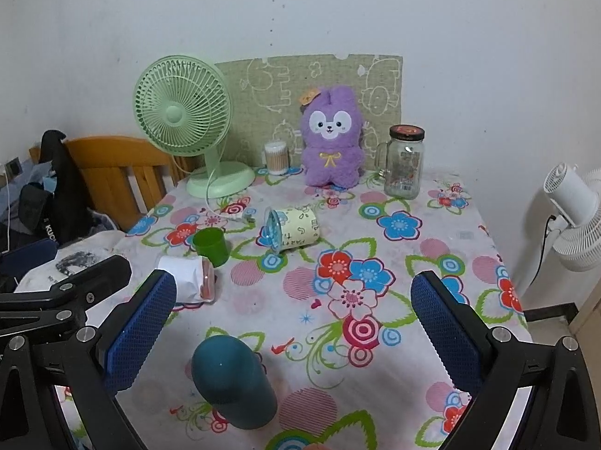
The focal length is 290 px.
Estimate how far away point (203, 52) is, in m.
0.64
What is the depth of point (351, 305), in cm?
34.5
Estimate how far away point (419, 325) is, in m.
0.30
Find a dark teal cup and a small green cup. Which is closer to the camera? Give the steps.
Dark teal cup: at (229, 375), depth ≈ 17.2 cm
Small green cup: at (208, 241), depth ≈ 43.6 cm
Comparison: 17.2 < 43.6
Closer to the camera: dark teal cup
